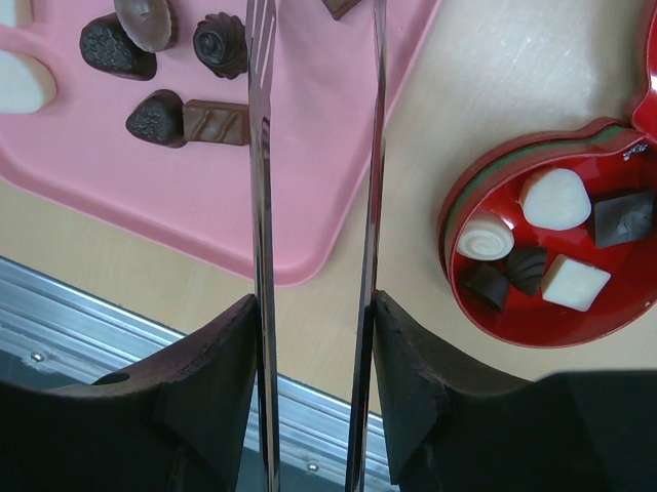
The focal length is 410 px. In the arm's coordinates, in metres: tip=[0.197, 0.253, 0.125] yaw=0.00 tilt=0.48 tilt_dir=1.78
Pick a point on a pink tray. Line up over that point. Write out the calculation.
Pink tray: at (183, 199)
Spot straight below the gripper: (338, 221)
Gap right in the picture ≈ -0.095 m
Gap up in the picture ≈ 0.009 m
Picture right, in the arm's axes = (cos(yaw), sin(yaw)) = (cos(0.00), sin(0.00)) = (1.000, 0.000)
Picture up, in the arm's axes = (-sin(yaw), cos(yaw)) = (0.000, 1.000)
Move = gap right * picture right + gap up * picture up = -0.095 * (1.000, 0.000) + 0.009 * (0.000, 1.000) = (-0.095, 0.009) m
Target = tip + move = (0.197, 0.253) + (-0.095, 0.009) = (0.102, 0.262) m
Length of the move = sqrt((-0.095)^2 + 0.009^2) = 0.095 m
Lined up already (within 0.02 m)? 0.095 >= 0.02, so no
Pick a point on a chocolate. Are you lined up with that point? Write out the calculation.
Chocolate: at (108, 50)
Spot straight below the gripper: (338, 221)
Gap right in the picture ≈ -0.110 m
Gap up in the picture ≈ 0.089 m
Picture right, in the arm's axes = (cos(yaw), sin(yaw)) = (cos(0.00), sin(0.00)) = (1.000, 0.000)
Picture up, in the arm's axes = (-sin(yaw), cos(yaw)) = (0.000, 1.000)
Move = gap right * picture right + gap up * picture up = -0.110 * (1.000, 0.000) + 0.089 * (0.000, 1.000) = (-0.110, 0.089) m
Target = tip + move = (0.197, 0.253) + (-0.110, 0.089) = (0.087, 0.342) m
Length of the move = sqrt((-0.110)^2 + 0.089^2) = 0.141 m
Lined up (within 0.02 m)? 0.141 >= 0.02, so no
